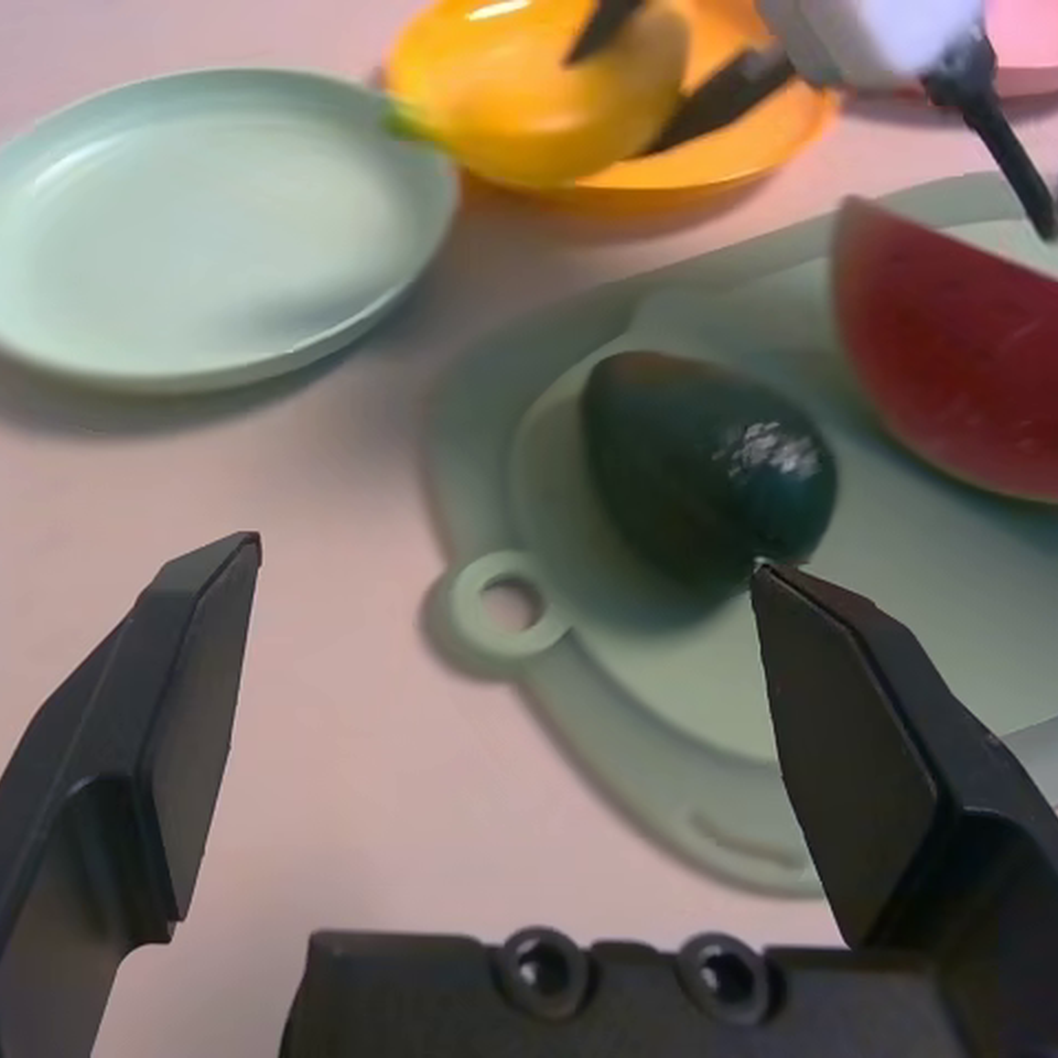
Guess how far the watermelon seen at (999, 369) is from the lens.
Roughly 8.7 in

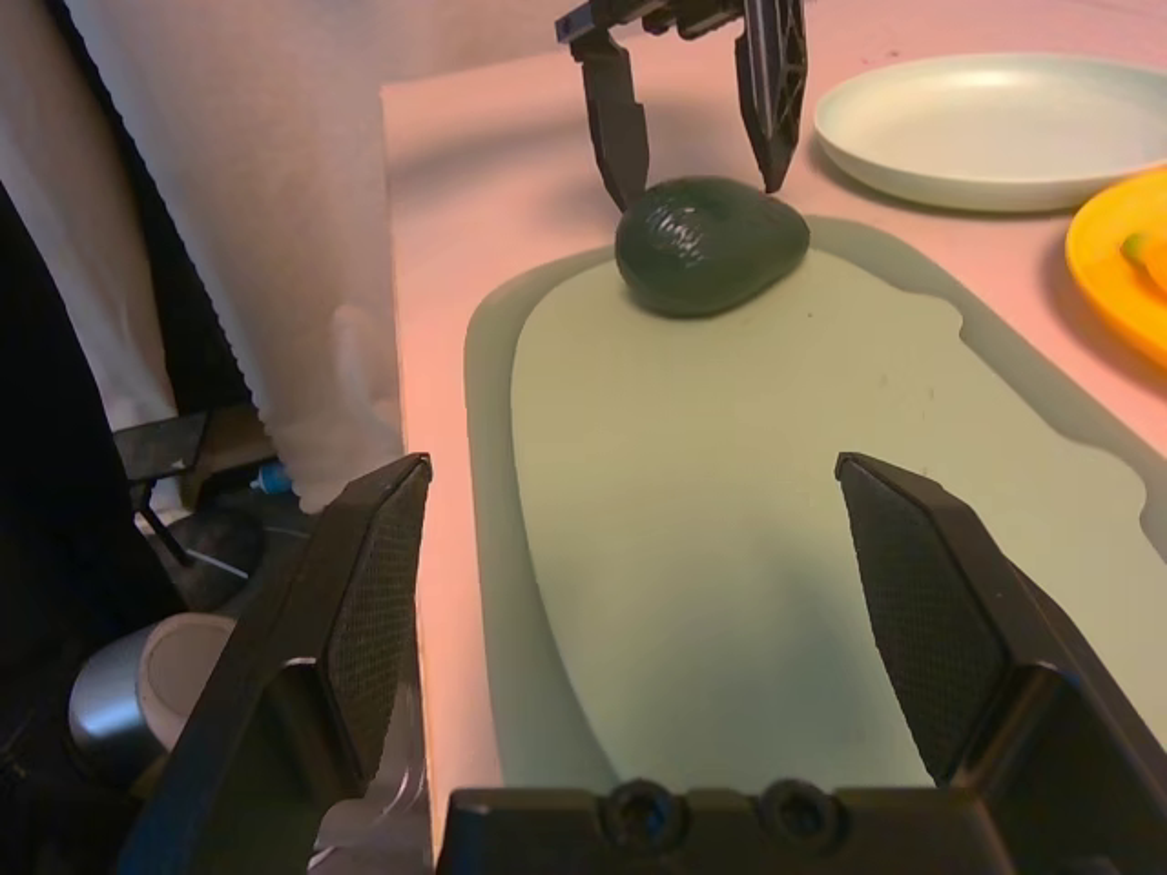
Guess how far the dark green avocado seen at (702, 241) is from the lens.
Roughly 11.5 in

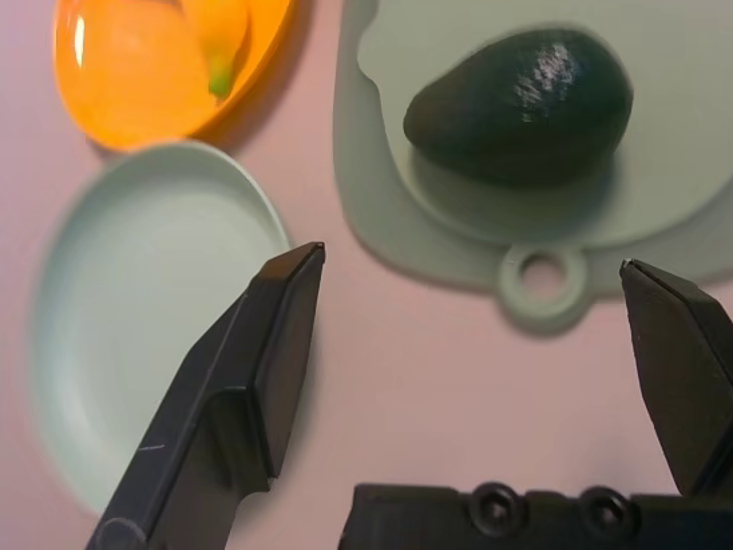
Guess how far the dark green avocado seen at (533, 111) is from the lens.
Roughly 6.8 in

